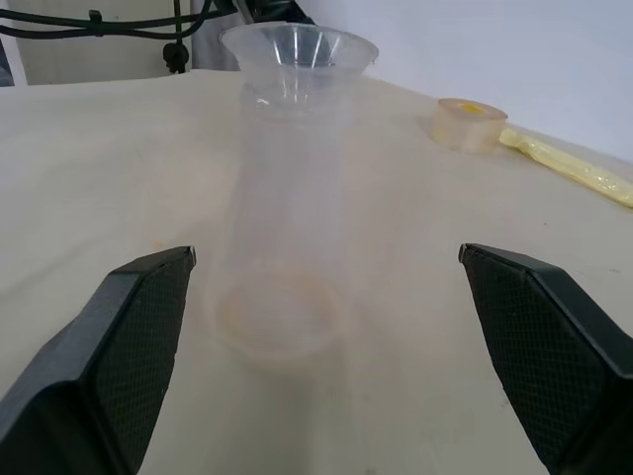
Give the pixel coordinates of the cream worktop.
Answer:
[415, 376]

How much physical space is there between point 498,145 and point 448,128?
0.086 m

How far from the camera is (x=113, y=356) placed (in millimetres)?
60

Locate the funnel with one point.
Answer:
(298, 45)

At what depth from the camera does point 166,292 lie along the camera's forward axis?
0.269 ft

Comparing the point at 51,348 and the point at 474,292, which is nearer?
the point at 51,348

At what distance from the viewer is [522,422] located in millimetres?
75

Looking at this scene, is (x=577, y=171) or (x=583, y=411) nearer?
(x=583, y=411)

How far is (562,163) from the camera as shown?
0.475 m

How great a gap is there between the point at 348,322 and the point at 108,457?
168 mm

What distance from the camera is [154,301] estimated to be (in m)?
0.075

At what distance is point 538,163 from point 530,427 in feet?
1.669

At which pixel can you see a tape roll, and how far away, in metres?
[470,123], 0.511 metres

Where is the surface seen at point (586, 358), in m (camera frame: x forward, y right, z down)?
(0.060, 0.043, 0.019)

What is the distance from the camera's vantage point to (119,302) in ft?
0.216

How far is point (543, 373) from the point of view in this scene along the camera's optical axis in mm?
69

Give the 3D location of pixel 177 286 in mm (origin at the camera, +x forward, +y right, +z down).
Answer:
(89, -31, 11)

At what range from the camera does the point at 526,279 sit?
7.4 cm

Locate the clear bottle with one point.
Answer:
(285, 247)

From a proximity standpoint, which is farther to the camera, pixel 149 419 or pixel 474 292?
pixel 474 292
